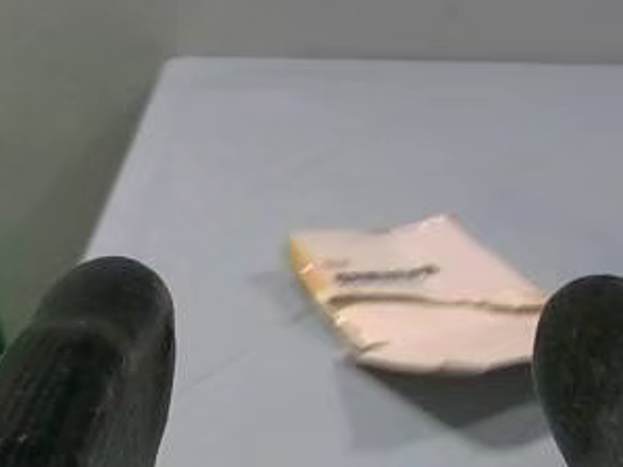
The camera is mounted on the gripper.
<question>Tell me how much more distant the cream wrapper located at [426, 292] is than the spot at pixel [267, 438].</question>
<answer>It's 87 mm deeper.</answer>
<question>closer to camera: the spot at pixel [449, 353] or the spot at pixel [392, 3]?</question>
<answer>The spot at pixel [449, 353] is nearer.</answer>
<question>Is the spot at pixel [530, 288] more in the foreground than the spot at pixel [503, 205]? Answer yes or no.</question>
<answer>yes</answer>
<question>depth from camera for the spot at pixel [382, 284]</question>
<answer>Roughly 387 mm.</answer>
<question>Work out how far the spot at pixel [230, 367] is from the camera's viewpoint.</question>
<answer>340 mm.</answer>
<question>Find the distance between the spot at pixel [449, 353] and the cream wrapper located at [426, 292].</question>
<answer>Estimated: 60 mm.</answer>
